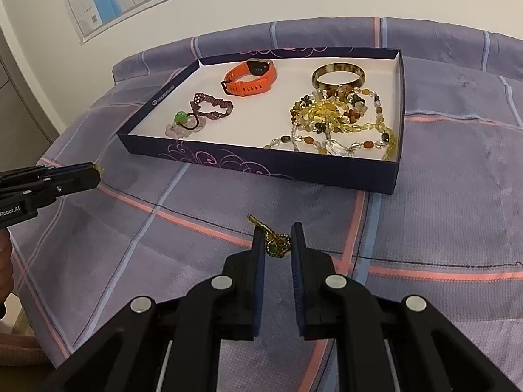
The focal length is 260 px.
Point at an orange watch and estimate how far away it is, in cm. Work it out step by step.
Location: (264, 69)
Endpoints: (221, 83), (276, 72)
Apparent span = √((276 - 221)² + (83 - 72)²) = 56 px
Real span ≈ 6.9 cm
Depth = focal length · real span / apparent span = 260 · 6.9 / 56 = 32.0 cm
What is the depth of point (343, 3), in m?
0.323
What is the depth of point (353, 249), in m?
0.149
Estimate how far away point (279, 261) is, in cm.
15.6
